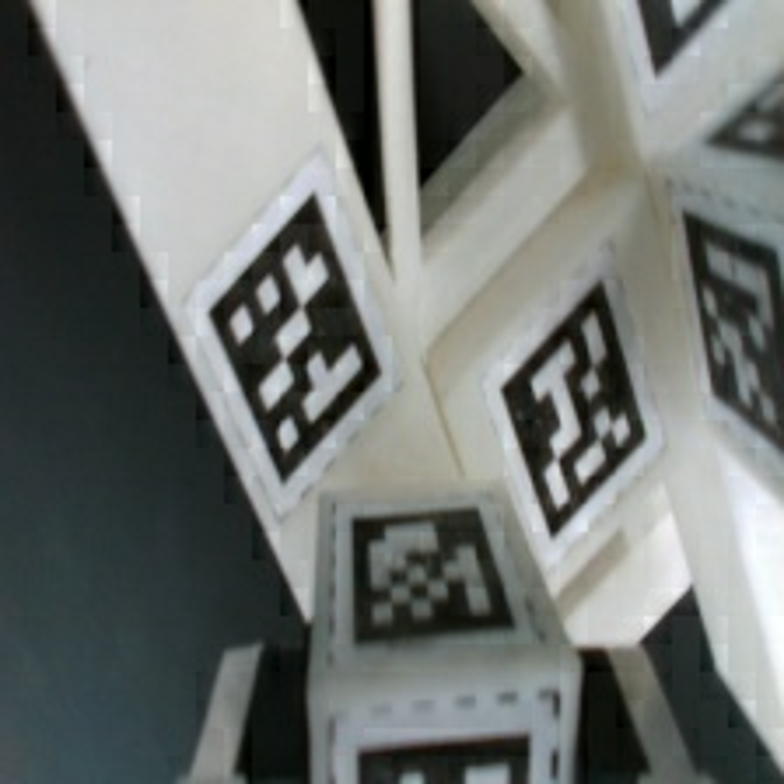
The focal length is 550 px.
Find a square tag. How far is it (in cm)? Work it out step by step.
Location: (288, 323)
Endpoints: (214, 364), (376, 308)
Apparent size = √((376 − 214)² + (364 − 308)²) = 171 px
True size ≈ 2.6 cm
Depth = focal length × true size / apparent size = 550 × 2.6 / 171 = 8.4 cm
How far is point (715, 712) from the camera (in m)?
0.24
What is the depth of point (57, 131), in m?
0.17
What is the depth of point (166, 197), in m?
0.08
